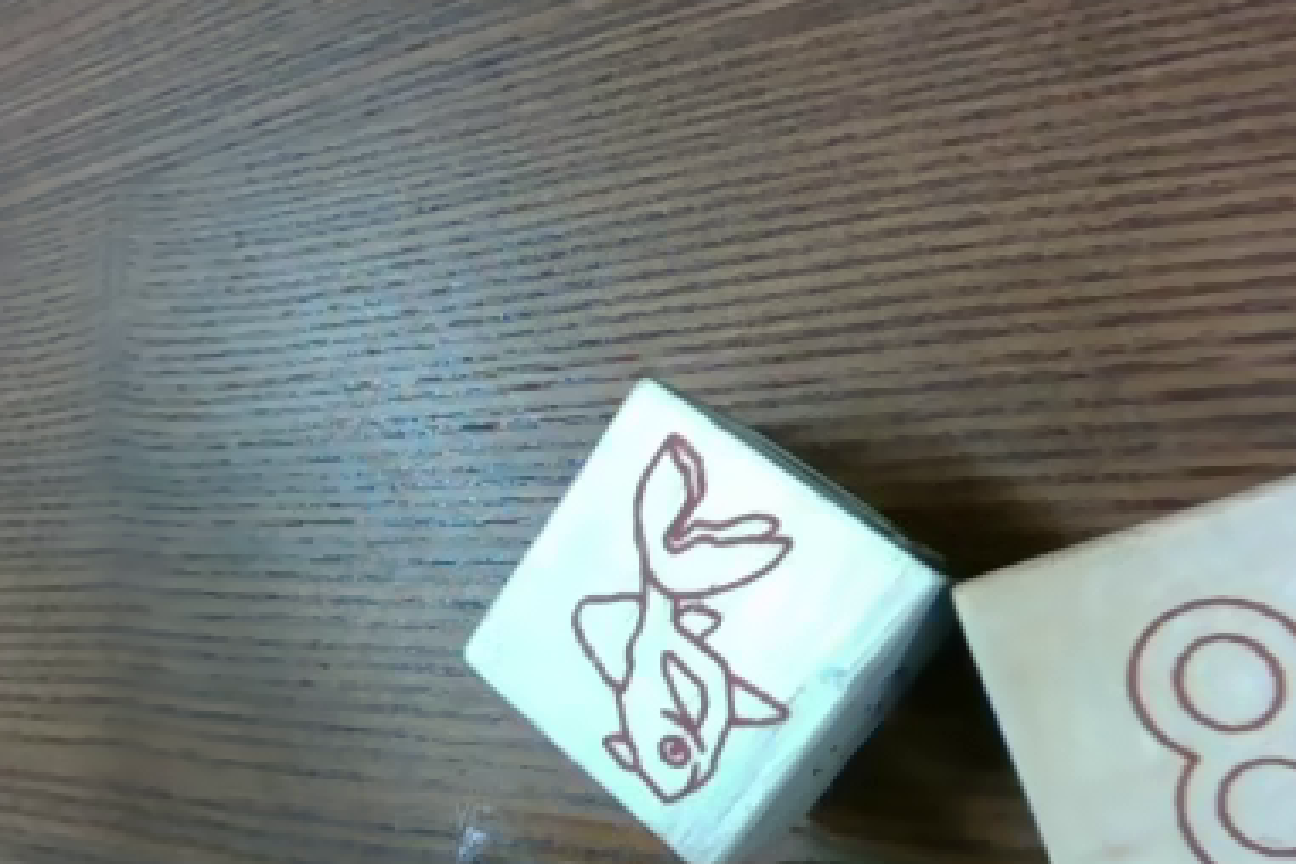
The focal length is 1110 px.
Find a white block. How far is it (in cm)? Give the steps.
Location: (712, 630)
Edges: (596, 772), (814, 476)
Apparent size = √((814 − 596)² + (772 − 476)²) = 368 px
Real size ≈ 3.0 cm
Distance = focal length × real size ÷ apparent size = 1110 × 3.0 ÷ 368 = 9.0 cm
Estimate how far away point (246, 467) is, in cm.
15.3
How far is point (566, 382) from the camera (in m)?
0.13
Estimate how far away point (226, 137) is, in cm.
15.9
